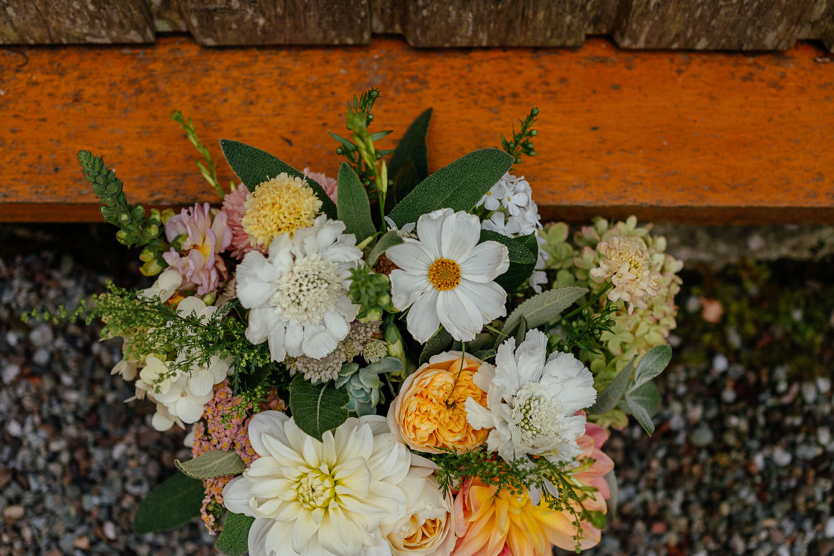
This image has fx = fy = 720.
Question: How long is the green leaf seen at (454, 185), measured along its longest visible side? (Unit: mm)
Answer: 70 mm

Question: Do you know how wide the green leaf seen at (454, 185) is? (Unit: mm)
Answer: 26 mm

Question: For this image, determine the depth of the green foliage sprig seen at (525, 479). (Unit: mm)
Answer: 363 mm

